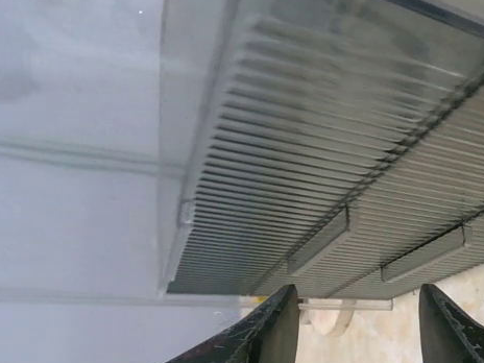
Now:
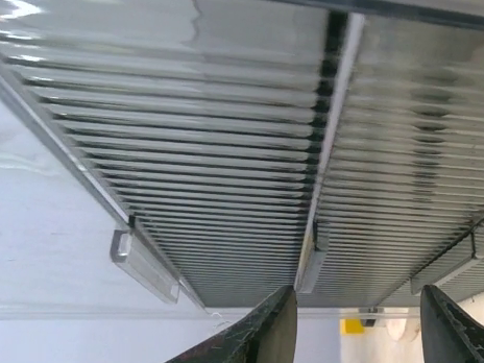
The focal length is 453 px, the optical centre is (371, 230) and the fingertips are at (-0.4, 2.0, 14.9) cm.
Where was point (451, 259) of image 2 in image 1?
[430, 249]
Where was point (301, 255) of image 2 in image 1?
[310, 240]
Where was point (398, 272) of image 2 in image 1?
[379, 260]
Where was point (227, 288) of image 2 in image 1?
[203, 273]
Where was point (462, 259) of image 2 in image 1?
[446, 248]
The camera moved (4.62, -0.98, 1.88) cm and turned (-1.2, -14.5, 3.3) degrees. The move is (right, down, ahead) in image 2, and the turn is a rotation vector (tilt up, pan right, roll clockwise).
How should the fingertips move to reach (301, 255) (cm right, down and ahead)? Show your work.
Same point in image 1: (310, 240)
Lens distortion: small
With the camera's turn undone = (310, 240) rotated by (1.2, 14.5, -3.3) degrees = (426, 231)
Parallax in x = 426 − 301 = 125 px
Pixels from centre = 426 − 371 = 55 px
Depth = (focal length × move right − pixels from centre × move ahead) ÷ parallax = (453 × 4.62 − 55 × 1.88) ÷ 125 = (2092.86 − 103.4) ÷ 125 = 1989.46 ÷ 125 = 15.9 cm
Right of the camera = (x − centre x) × depth ÷ focal length = (301 − 371) × 15.9 ÷ 453 = -2.5 cm
Down from the camera = (y − centre y) × depth ÷ focal length = (255 − 230) × 15.9 ÷ 453 = 0.9 cm
From the fingertips = (right, down, depth) − fingertips = (-2.5, 0.9, 15.9) − (-0.4, 2.0, 14.9) = (-2.1, -1.1, 1.0) cm
Would closing now pinch that exact spot? no
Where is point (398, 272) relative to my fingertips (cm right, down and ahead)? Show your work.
Same point in image 1: (379, 260)
Lens distortion: small
With the camera's turn undone = (379, 260) rotated by (1.2, 14.5, -3.3) degrees = (498, 247)
Parallax in x = 498 − 398 = 100 px
Pixels from centre = 498 − 371 = 127 px
Depth = (focal length × move right − pixels from centre × move ahead) ÷ parallax = (453 × 4.62 − 127 × 1.88) ÷ 100 = (2092.86 − 238.76) ÷ 100 = 1854.1 ÷ 100 = 18.5 cm
Right of the camera = (x − centre x) × depth ÷ focal length = (398 − 371) × 18.5 ÷ 453 = 1.1 cm
Down from the camera = (y − centre y) × depth ÷ focal length = (272 − 230) × 18.5 ÷ 453 = 1.7 cm
From the fingertips = (right, down, depth) − fingertips = (1.1, 1.7, 18.5) − (-0.4, 2.0, 14.9) = (1.5, -0.3, 3.6) cm
Would closing now pinch that exact spot? no
